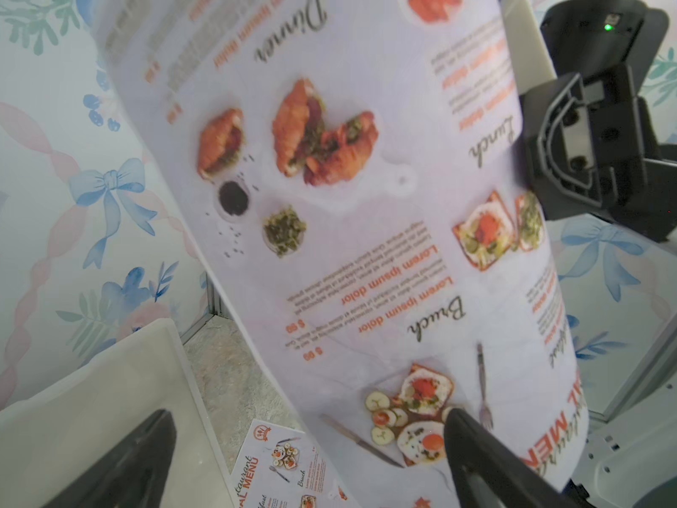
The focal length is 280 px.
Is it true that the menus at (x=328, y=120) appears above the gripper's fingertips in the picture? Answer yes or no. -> yes
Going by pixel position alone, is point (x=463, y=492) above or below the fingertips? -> below
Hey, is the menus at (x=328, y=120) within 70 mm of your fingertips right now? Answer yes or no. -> no
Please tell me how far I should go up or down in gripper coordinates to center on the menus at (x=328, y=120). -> up: 84 mm
